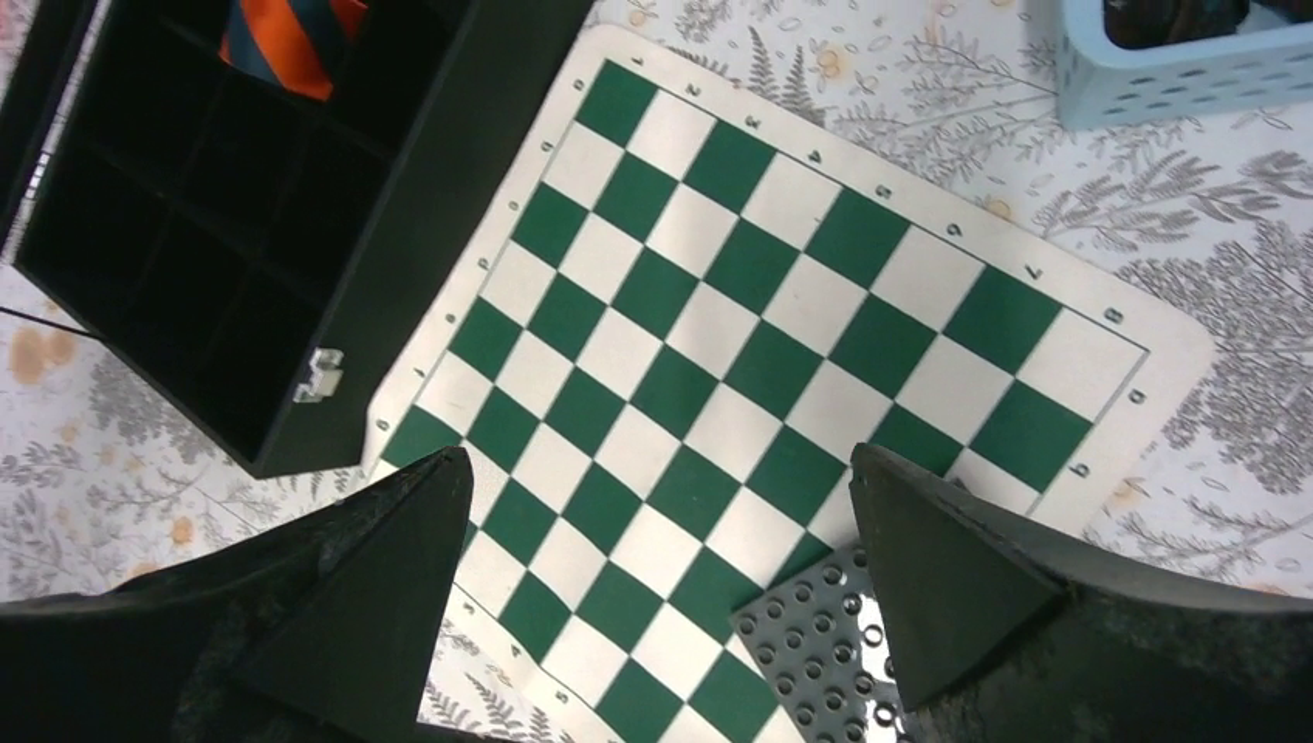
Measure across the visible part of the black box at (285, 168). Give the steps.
True span ≈ 25.0 cm
Edge pixels: (88, 68), (458, 256)
Span in pixels = √((458 - 88)² + (256 - 68)²) = 415 px
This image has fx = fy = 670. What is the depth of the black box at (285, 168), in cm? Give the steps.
Distance = focal length × true span / span in pixels = 670 × 25.0 / 415 = 40.4 cm
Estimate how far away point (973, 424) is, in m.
0.300
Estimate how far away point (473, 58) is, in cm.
31.4
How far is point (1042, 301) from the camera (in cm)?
29.1
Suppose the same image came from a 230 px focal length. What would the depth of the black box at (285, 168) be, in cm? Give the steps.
Distance = focal length × true span / span in pixels = 230 × 25.0 / 415 = 13.9 cm
